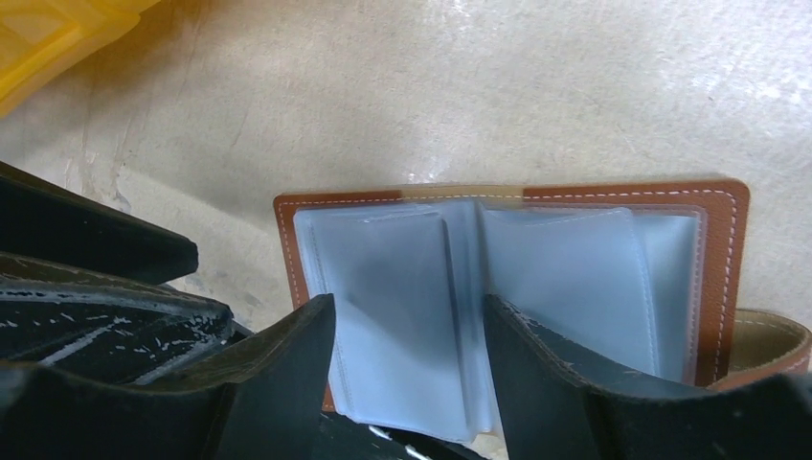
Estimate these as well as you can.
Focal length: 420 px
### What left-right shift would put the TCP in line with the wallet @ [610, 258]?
Right: 6.2 cm.

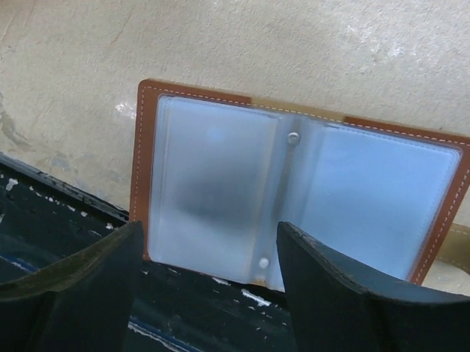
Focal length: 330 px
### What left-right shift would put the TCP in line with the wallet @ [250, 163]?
Right: 2.0 cm.

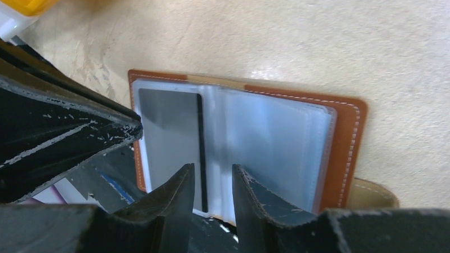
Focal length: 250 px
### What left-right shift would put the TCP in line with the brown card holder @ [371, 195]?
Right: 7.7 cm.

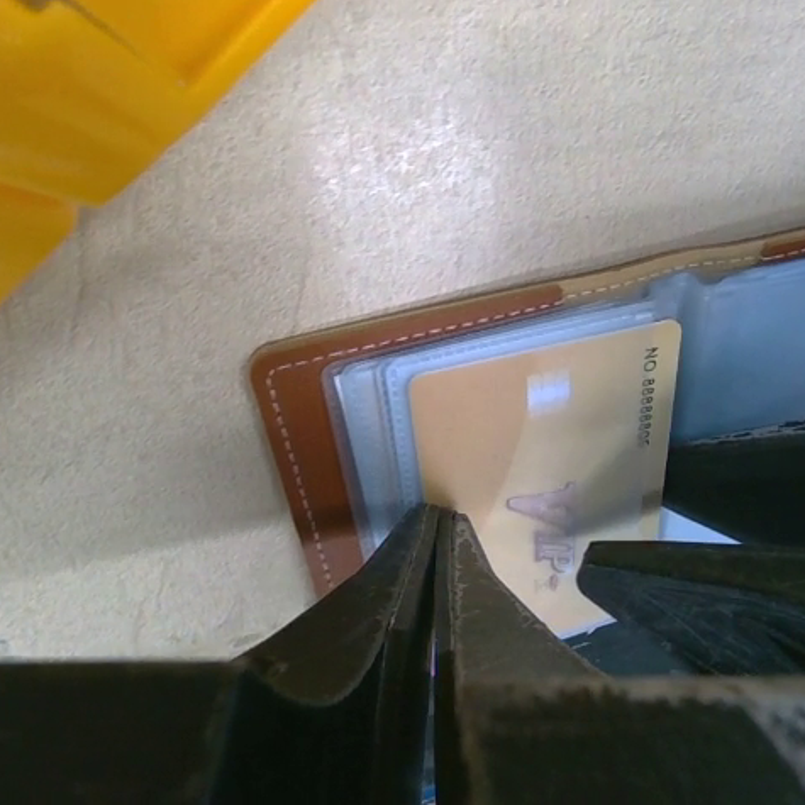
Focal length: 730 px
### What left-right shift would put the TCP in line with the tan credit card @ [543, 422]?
Right: 2.1 cm.

